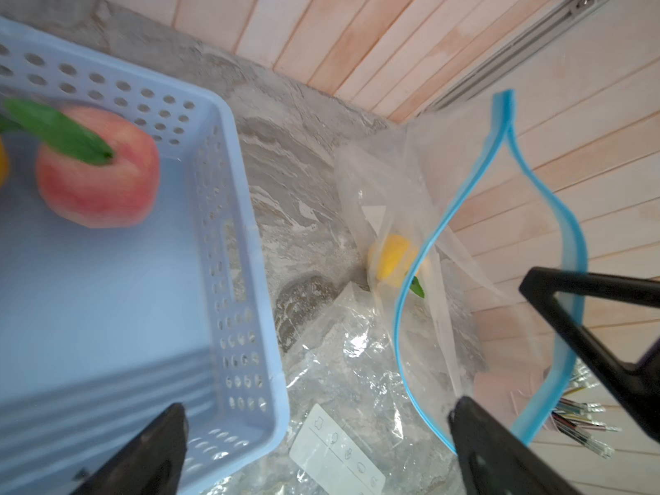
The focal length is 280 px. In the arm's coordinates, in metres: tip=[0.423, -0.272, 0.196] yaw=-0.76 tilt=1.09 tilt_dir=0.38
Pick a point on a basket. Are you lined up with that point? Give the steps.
Basket: at (120, 322)
Spot straight below the gripper: (180, 405)
Offset right in the picture ≈ -0.054 m
Offset up in the picture ≈ 0.052 m
Picture right, in the arm's axes = (cos(yaw), sin(yaw)) = (cos(-0.76), sin(-0.76)) = (0.725, -0.689)
Picture up, in the arm's axes = (-sin(yaw), cos(yaw)) = (0.689, 0.725)
Move = offset right × picture right + offset up × picture up = -0.054 × (0.725, -0.689) + 0.052 × (0.689, 0.725) = (-0.003, 0.075) m
New position = tip + move = (0.423, -0.272) + (-0.003, 0.075) = (0.420, -0.197) m
Distance to move = √((-0.003)² + 0.075²) = 0.075 m
Lined up (within 0.02 m)? 0.075 ≥ 0.02, so no
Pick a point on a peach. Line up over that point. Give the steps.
Peach: at (101, 196)
Spot straight below the gripper: (180, 405)
Offset right in the picture ≈ -0.086 m
Offset up in the picture ≈ 0.111 m
Picture right, in the arm's axes = (cos(yaw), sin(yaw)) = (cos(-0.76), sin(-0.76)) = (0.725, -0.689)
Picture up, in the arm's axes = (-sin(yaw), cos(yaw)) = (0.689, 0.725)
Move = offset right × picture right + offset up × picture up = -0.086 × (0.725, -0.689) + 0.111 × (0.689, 0.725) = (0.014, 0.140) m
New position = tip + move = (0.423, -0.272) + (0.014, 0.140) = (0.437, -0.132) m
Distance to move = √(0.014² + 0.140²) = 0.141 m
Lined up before moving (within 0.02 m)? 0.141 ≥ 0.02, so no
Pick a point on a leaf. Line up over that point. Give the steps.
Leaf: at (40, 119)
Spot straight below the gripper: (180, 405)
Offset right in the picture ≈ -0.123 m
Offset up in the picture ≈ 0.137 m
Picture right, in the arm's axes = (cos(yaw), sin(yaw)) = (cos(-0.76), sin(-0.76)) = (0.725, -0.689)
Picture up, in the arm's axes = (-sin(yaw), cos(yaw)) = (0.689, 0.725)
Move = offset right × picture right + offset up × picture up = -0.123 × (0.725, -0.689) + 0.137 × (0.689, 0.725) = (0.005, 0.184) m
New position = tip + move = (0.423, -0.272) + (0.005, 0.184) = (0.428, -0.088) m
Distance to move = √(0.005² + 0.184²) = 0.184 m
Lined up before moving (within 0.02 m)? 0.184 ≥ 0.02, so no
